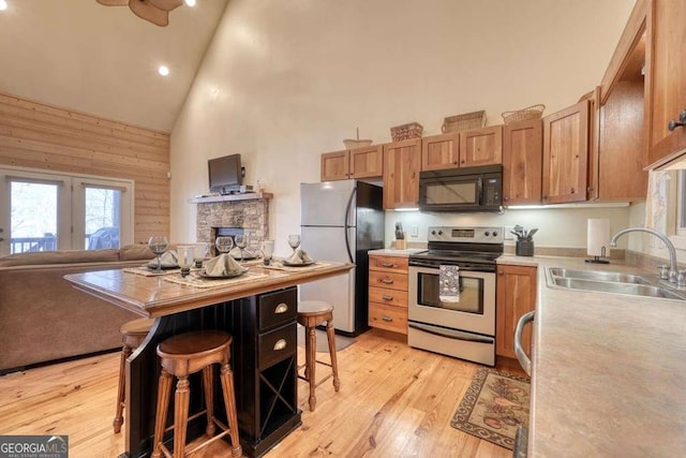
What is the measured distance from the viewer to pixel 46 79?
5.03 m

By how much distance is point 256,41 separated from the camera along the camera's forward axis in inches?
205

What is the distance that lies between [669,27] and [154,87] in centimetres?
728

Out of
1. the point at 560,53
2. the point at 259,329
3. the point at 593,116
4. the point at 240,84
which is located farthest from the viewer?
the point at 240,84

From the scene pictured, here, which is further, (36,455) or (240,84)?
(240,84)

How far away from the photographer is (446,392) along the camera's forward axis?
7.20 ft

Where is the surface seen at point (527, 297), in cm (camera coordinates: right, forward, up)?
(149, 242, -55)

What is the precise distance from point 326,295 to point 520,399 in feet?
6.49

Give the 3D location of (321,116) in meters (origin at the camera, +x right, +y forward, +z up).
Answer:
(-0.32, 4.36, 1.63)

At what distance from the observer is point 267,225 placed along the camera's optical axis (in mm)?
4992

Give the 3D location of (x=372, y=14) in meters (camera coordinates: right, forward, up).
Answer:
(0.38, 3.86, 2.74)

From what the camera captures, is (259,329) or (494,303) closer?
(259,329)

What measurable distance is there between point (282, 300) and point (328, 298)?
5.76 feet

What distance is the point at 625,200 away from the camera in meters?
2.14

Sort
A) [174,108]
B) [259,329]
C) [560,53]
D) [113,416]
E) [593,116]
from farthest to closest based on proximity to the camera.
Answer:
[174,108] > [560,53] > [593,116] > [113,416] > [259,329]

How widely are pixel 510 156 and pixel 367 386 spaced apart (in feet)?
7.60

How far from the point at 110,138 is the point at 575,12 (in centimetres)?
745

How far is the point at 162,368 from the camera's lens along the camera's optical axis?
1.48 metres

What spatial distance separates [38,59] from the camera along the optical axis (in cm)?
482

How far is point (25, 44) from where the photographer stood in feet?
15.2

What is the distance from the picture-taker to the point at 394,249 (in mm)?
3504

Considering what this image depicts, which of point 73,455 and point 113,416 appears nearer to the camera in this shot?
point 73,455

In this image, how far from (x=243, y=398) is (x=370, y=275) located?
188 centimetres
